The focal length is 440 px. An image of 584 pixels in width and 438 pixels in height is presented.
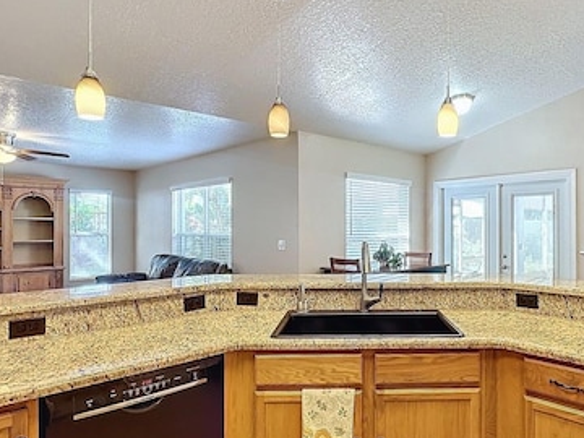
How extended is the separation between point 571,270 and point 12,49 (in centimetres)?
560

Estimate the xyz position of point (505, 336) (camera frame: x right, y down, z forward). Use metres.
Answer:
(0.93, 0.51, 1.79)

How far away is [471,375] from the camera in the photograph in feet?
5.91

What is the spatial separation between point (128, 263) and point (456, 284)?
7.71 m

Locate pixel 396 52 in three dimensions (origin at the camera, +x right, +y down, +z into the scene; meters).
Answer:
(0.88, -1.37, 3.58)

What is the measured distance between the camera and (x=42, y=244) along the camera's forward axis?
8.37 meters

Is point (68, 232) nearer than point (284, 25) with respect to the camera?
No

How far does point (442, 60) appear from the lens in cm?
372

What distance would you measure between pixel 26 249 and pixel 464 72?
768cm

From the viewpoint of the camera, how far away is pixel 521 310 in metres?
2.23

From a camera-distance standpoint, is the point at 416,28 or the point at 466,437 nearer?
the point at 466,437

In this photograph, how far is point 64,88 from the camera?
155 inches

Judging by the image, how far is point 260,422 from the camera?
190cm

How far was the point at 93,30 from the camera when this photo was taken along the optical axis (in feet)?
10.1

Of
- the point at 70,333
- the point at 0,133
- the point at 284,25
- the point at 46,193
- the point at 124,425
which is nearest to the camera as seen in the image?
the point at 124,425

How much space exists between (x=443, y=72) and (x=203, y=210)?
4.43 metres

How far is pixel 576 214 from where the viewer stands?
469cm

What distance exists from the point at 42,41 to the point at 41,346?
2152mm

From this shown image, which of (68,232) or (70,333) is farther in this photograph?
(68,232)

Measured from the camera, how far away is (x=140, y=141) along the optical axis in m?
6.22

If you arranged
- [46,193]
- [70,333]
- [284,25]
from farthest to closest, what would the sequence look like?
[46,193]
[284,25]
[70,333]

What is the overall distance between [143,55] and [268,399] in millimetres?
2663

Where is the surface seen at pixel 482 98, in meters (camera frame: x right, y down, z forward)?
(2.09, -1.32, 4.58)
